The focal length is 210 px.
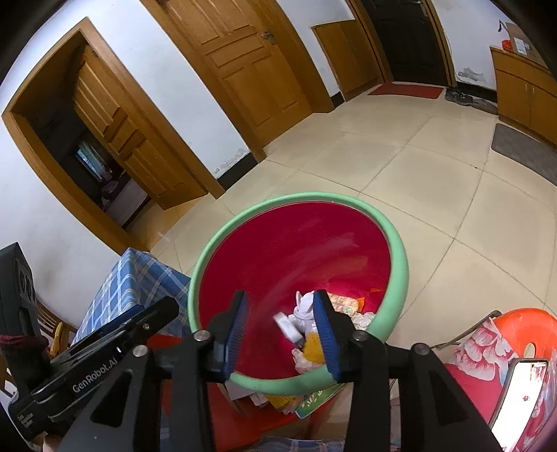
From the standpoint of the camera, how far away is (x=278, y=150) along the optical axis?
1.65m

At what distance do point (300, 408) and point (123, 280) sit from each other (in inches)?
16.82

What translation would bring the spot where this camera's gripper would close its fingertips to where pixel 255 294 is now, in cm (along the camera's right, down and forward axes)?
(-4.0, 5.0, 21.6)

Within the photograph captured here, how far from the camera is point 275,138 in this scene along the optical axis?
1.84 metres

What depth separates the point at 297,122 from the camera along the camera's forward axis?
6.121ft

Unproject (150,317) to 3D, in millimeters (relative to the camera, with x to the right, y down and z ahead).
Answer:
(-89, 53, 122)

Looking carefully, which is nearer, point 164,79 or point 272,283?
point 272,283

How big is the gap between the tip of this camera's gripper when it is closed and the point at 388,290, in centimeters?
7.9

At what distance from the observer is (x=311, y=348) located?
294mm

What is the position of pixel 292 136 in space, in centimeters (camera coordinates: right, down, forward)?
(12.0, -91.7, 169.9)

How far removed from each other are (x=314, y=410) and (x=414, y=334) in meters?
0.39

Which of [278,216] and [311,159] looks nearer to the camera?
[278,216]

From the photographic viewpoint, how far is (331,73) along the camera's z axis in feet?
5.08

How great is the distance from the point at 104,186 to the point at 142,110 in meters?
3.08

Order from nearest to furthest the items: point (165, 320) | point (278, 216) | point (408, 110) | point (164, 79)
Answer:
point (165, 320), point (278, 216), point (164, 79), point (408, 110)

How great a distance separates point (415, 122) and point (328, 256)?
1431 millimetres

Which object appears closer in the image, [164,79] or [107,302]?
[107,302]

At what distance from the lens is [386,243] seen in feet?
0.60

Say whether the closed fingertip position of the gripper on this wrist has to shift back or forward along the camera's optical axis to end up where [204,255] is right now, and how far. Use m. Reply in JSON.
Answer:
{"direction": "forward", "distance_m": 0.143}

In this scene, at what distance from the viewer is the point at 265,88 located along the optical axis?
5.046 ft

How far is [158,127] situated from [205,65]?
55.9cm

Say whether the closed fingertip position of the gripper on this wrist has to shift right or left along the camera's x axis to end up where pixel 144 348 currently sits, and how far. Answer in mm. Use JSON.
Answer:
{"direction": "left", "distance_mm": 55}

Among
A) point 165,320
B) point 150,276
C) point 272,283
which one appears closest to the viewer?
point 165,320

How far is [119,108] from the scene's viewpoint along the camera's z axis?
1.09 metres

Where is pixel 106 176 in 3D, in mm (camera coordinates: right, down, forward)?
(-3211, -1213, 2878)

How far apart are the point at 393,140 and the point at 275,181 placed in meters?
0.81

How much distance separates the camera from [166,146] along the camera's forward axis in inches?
54.89
